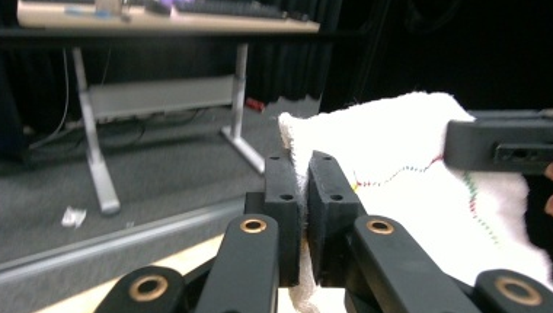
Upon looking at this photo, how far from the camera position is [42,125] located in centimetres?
161.0

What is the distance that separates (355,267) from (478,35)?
1.32 metres

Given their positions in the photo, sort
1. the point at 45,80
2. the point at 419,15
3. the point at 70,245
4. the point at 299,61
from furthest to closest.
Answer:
the point at 299,61
the point at 45,80
the point at 419,15
the point at 70,245

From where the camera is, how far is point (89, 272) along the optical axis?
1.03m

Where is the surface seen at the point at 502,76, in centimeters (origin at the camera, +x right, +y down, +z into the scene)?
(75.3, -26.7, 107.1)

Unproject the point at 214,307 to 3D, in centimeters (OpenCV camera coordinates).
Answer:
(-1.0, 2.4, 4.9)

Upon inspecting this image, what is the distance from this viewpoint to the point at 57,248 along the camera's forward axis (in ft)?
3.53

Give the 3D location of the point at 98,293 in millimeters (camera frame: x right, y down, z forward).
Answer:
(-197, 151, 339)

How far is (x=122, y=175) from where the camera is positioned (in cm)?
147.6

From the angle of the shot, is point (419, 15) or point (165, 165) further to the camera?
point (165, 165)

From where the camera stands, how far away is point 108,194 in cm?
129.2

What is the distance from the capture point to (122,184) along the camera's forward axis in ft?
4.67

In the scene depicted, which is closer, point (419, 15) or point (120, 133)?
point (419, 15)

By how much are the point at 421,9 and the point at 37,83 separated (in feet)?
5.83

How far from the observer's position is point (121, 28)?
0.85 metres

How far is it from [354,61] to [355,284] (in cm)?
139.2

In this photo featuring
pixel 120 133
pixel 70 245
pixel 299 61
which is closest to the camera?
pixel 70 245

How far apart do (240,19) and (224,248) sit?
4.147 ft

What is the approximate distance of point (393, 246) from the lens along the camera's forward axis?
0.07 metres

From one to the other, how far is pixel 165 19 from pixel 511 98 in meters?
1.16

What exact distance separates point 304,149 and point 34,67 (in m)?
1.84

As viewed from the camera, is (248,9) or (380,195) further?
(248,9)

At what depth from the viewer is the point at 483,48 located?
1107 mm
